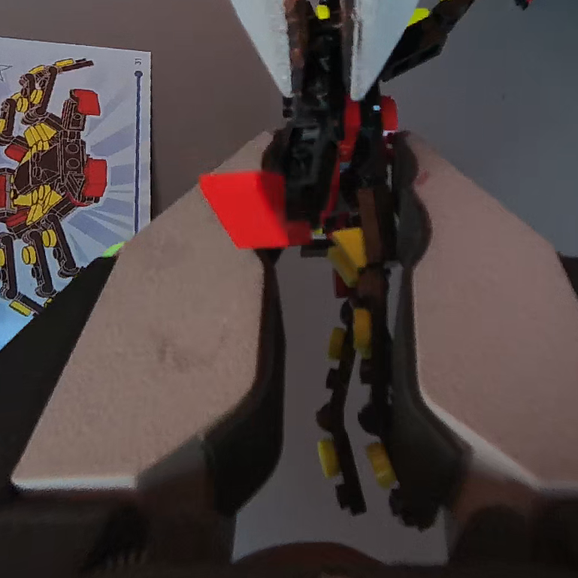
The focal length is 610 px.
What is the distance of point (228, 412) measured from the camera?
0.074 meters

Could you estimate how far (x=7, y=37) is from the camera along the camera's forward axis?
0.246m

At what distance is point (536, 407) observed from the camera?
7.2 cm

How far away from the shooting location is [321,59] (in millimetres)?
109

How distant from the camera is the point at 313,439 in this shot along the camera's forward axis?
248 millimetres

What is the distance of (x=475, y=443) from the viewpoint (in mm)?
69

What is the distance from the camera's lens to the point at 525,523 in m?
0.066

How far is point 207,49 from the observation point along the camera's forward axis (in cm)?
26.8
